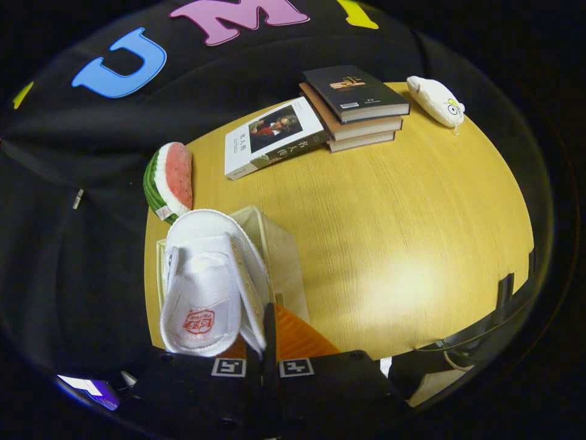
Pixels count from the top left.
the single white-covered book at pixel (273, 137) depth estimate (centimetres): 42.7
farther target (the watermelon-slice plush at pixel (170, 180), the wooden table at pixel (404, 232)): watermelon-slice plush
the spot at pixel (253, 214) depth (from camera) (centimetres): 23.6
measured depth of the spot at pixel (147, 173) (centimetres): 43.7
